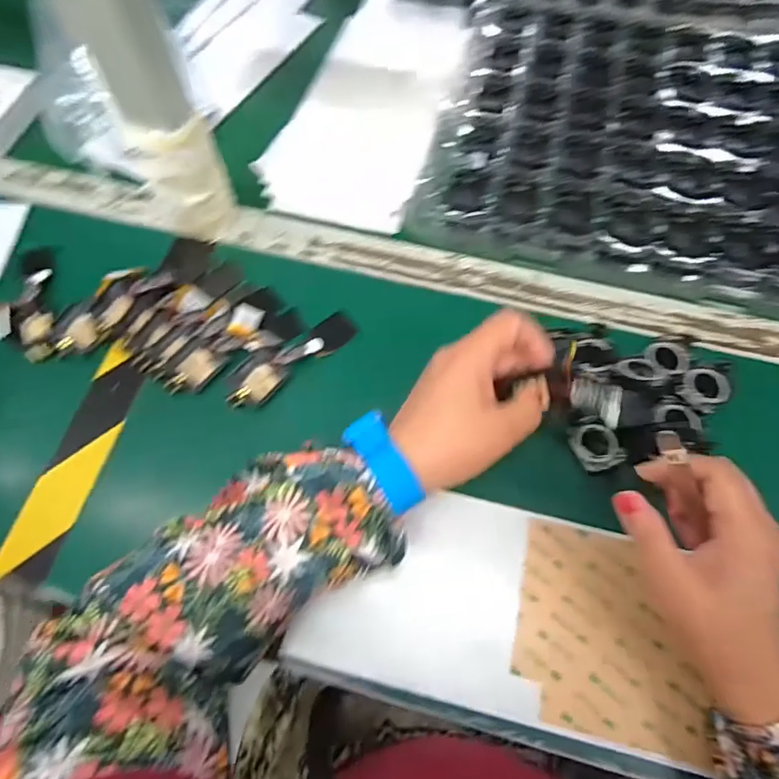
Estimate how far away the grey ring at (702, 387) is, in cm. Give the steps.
Opposite edges: (680, 390), (731, 390)
Physical size ≈ 3.9 cm
Apparent size = 731 - 680 = 51 px
Focal length ≈ 500 px
Depth = focal length × physical size / apparent size = 500 × 3.9 / 51 = 38.2 cm
